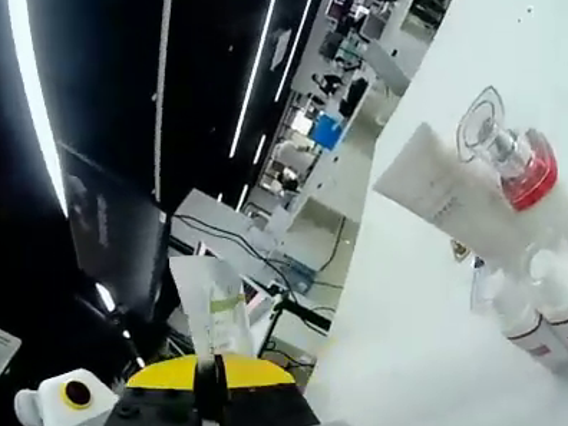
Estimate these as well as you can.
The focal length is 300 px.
Question: depth from camera for the matte white tube at (438,187)
Tell me briefly.
Answer: The depth is 0.17m.

Question: The matte white tube at (438,187) to the point at (253,149), how far? Tell me briefly.
Answer: Around 5.80m, point to point.

Question: If you measured straight from the point at (111,48) to the point at (86,33) with a ruler, what would you get? Tell me briefly.
Answer: They're about 0.33m apart.

Question: I need the depth offset of the point at (332,248) relative to the point at (405,167), please. Tell me briefly.
Answer: The point at (332,248) is farther by 3.81m.

Question: Taking depth into account, what's the distance between the point at (161,60) and the point at (405,167)? Tell me briefly.
Answer: I get 3.19m.

Question: The point at (86,33) or the point at (161,60): which one is nearer the camera? Tell me briefly.
Answer: The point at (86,33), it seems.

Question: From the viewpoint of this shot, is the point at (253,149) under 2.6m away?
Answer: no

